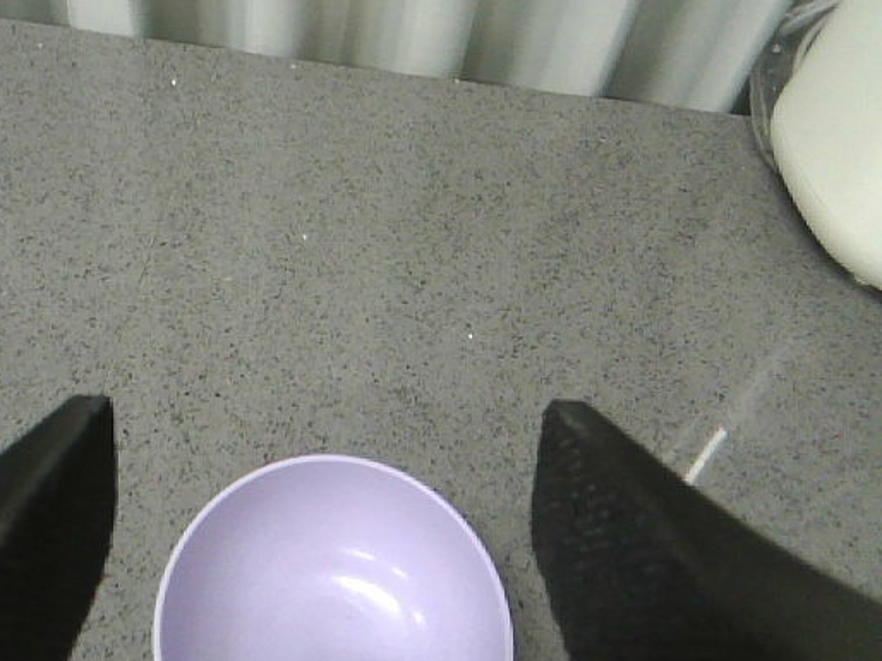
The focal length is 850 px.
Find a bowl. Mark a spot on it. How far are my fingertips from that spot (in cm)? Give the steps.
Where the fingertips would meet: at (333, 460), depth ≈ 12.0 cm
Bowl: at (326, 570), depth ≈ 36.8 cm
Forward = object depth - fingertip depth = 36.8 - 12.0 = 24.8 cm
Right of the fingertips ≈ -0.3 cm
Down from the fingertips ≈ 10.9 cm
Total distance = sqrt(forward^2 + right^2 + down^2) = sqrt(24.8^2 + (-0.3)^2 + 10.9^2) = 27.1 cm
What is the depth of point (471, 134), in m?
0.63
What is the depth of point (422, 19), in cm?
64.9
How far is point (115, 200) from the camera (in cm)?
54.4
